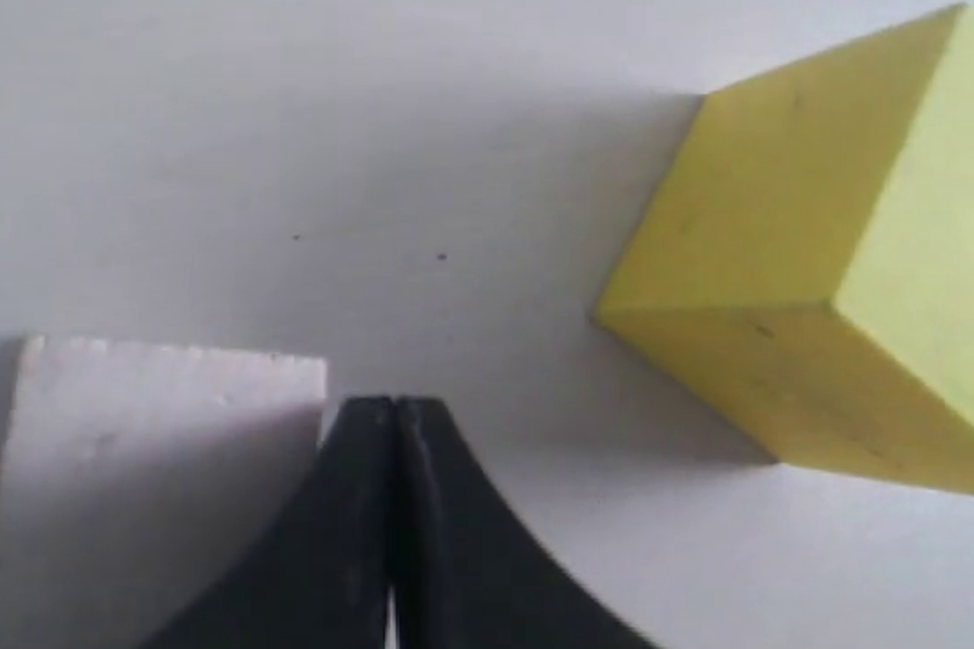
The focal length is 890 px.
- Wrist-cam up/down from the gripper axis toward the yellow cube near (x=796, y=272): up
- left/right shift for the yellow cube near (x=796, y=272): right 6.0 cm
